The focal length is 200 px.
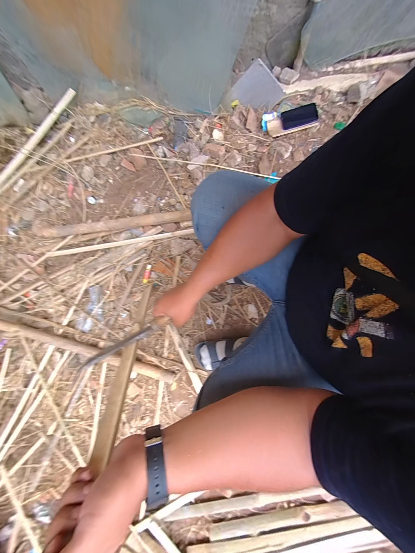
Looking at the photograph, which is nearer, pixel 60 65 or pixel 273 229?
pixel 273 229

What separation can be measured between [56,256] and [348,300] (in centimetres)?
99.0

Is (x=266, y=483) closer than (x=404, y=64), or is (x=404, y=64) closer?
(x=266, y=483)

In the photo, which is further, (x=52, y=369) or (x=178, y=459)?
(x=52, y=369)

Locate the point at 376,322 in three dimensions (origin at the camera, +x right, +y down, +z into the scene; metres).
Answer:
(0.174, 0.048, 0.203)

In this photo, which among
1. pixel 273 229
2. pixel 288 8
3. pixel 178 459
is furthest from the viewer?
pixel 288 8

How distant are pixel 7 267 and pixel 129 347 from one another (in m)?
0.749

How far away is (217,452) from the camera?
0.234 m

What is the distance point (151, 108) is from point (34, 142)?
51.8cm

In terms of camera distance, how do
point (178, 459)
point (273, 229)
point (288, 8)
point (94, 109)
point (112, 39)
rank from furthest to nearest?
point (94, 109), point (112, 39), point (288, 8), point (273, 229), point (178, 459)

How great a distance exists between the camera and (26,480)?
67.9 cm

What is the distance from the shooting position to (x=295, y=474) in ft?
0.791

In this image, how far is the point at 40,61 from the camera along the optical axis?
790mm

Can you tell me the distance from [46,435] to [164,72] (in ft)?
4.844

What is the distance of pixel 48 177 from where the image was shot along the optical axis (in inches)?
32.80

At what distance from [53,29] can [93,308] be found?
992 millimetres

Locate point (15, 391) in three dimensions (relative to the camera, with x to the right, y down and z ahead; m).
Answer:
(-0.690, 0.413, 0.707)

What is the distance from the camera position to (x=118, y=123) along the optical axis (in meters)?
0.848

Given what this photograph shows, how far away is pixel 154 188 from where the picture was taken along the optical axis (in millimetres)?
844

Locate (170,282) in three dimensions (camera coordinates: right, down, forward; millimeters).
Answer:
(-146, 25, 781)

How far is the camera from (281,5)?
2.196ft

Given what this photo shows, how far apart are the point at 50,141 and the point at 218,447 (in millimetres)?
1213

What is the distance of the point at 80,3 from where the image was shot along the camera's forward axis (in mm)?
648
